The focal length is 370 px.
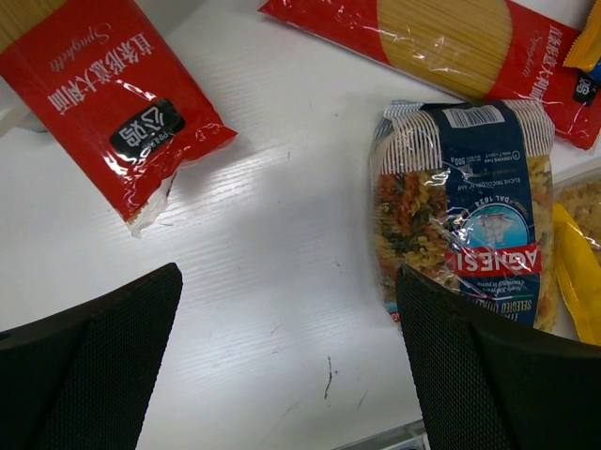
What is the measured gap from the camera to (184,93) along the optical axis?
0.677ft

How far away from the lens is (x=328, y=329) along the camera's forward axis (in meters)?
0.326

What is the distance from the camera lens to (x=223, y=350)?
32.0cm

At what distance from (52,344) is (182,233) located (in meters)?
0.238

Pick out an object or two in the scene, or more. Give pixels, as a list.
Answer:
- clear blue-labelled bag [470,216]

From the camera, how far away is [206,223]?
30.6 cm

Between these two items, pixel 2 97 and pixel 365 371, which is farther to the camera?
pixel 365 371

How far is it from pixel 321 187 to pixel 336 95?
0.249 feet

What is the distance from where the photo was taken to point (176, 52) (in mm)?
286

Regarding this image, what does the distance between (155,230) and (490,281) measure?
0.261 meters

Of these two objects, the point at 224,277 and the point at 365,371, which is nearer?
the point at 224,277

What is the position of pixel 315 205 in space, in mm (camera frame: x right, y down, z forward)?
(13, -19, 312)

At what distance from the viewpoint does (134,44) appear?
19.8cm

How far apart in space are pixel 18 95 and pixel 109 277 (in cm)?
15.6

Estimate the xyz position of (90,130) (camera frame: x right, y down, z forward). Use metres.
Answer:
(-0.115, -0.054, 0.201)

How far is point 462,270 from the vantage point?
0.870 ft

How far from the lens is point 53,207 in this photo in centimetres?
29.3

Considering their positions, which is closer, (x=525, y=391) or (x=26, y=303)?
(x=525, y=391)
